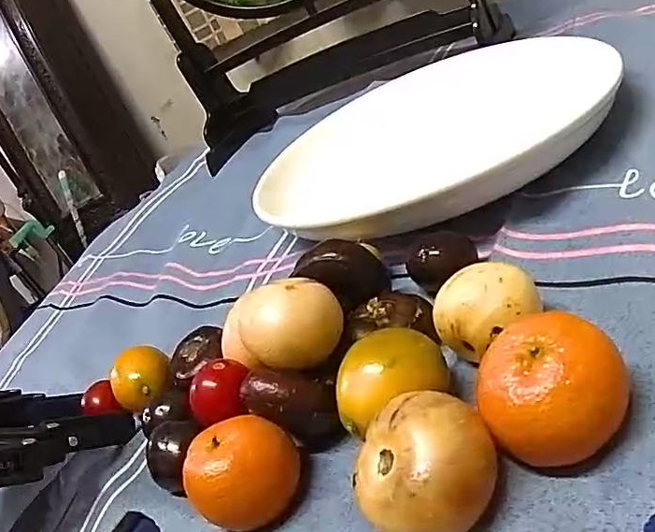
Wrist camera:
Question: How far is it from the white dish at pixel (440, 153) over to the point at (348, 274) (centimeters)?
Answer: About 15.7 centimetres.

Question: Estimate depth: the white dish at pixel (440, 153). [centimeters]
Answer: About 36.8 centimetres.

Question: Quick one: depth of the point at (615, 266) (centimeters)?
Answer: About 20.4 centimetres.

